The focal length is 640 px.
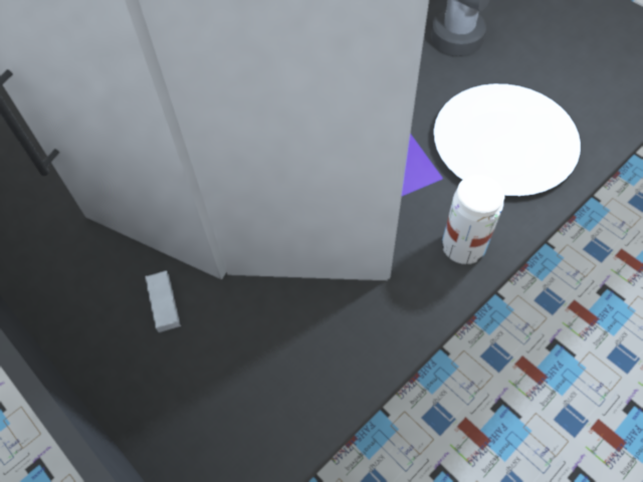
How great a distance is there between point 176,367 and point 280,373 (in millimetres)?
139

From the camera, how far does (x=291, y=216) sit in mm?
772

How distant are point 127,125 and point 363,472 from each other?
4.035ft

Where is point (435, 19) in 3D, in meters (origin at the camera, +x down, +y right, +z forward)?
(-0.390, 0.201, 1.126)

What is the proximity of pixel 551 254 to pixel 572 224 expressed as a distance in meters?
0.136

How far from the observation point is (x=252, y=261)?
875 mm

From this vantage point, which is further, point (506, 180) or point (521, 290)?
point (521, 290)

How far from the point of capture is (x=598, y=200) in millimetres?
2029

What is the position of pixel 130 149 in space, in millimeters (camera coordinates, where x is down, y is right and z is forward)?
(-102, -212, 709)

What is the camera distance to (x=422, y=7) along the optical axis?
1.650ft

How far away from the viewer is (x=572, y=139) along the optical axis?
100.4 centimetres

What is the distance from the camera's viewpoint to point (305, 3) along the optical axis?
0.506 meters

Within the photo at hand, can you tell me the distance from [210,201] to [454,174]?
0.418 m

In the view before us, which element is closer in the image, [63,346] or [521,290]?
[63,346]

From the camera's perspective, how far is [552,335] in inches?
70.80

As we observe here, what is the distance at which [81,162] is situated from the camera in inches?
31.62

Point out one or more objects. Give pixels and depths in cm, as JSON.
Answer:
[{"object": "jar", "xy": [472, 219], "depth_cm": 81.1}, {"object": "block", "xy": [162, 301], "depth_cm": 87.5}, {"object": "plate", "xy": [507, 138], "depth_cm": 102.3}]

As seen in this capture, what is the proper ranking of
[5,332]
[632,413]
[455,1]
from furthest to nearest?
[632,413] > [455,1] > [5,332]
